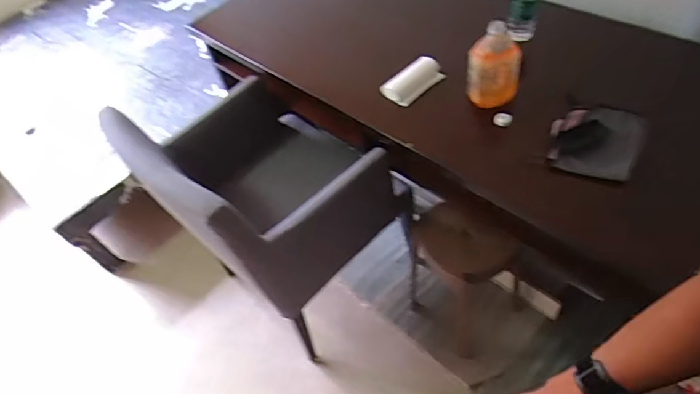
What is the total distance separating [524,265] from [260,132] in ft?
3.286

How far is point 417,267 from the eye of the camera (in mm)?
1723

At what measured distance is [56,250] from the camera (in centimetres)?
186.4

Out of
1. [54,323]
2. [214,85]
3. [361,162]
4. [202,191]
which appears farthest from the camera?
[214,85]

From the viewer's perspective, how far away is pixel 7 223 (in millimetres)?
1944

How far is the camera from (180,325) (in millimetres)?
1734

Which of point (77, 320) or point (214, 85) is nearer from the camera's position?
point (77, 320)

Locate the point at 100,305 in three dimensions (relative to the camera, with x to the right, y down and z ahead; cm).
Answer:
(-101.2, 44.1, 189.8)

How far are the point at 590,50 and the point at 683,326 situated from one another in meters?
1.063

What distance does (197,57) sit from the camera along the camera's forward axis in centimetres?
236.8

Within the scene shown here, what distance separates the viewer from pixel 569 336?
4.865ft

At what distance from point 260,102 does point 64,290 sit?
1.105 metres

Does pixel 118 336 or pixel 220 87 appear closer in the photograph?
pixel 118 336

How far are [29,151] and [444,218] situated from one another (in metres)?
1.848

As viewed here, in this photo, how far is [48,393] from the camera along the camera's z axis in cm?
172.3

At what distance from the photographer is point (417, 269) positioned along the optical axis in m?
1.712

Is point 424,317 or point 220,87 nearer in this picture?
point 424,317

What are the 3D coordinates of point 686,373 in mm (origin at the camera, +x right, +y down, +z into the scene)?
(339, 177, 469)

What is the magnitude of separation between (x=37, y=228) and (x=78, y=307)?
0.362m

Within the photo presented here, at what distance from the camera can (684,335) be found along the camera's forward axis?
447 millimetres

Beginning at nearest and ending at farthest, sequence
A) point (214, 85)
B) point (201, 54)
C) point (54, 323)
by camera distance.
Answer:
point (54, 323)
point (214, 85)
point (201, 54)

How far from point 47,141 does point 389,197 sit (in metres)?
1.665

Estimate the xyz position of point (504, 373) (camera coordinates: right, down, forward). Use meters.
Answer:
(0.489, 0.557, 1.474)
